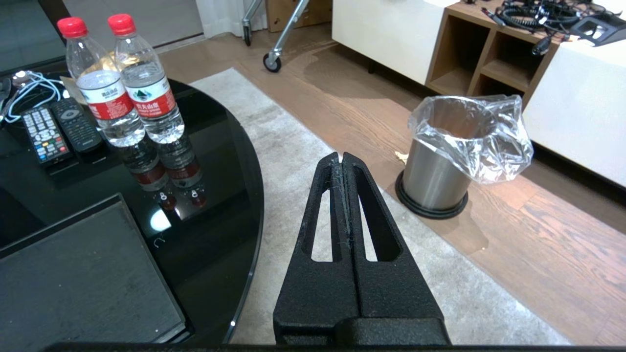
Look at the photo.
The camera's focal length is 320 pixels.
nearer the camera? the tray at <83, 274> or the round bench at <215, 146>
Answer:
The tray, by the look of it.
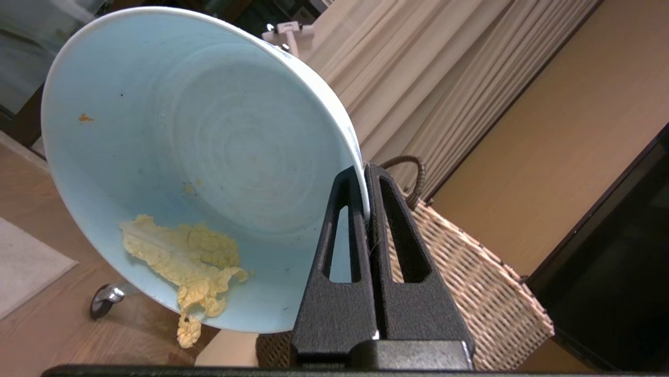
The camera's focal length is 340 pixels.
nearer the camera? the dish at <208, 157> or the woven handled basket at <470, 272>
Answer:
The dish, by the look of it.
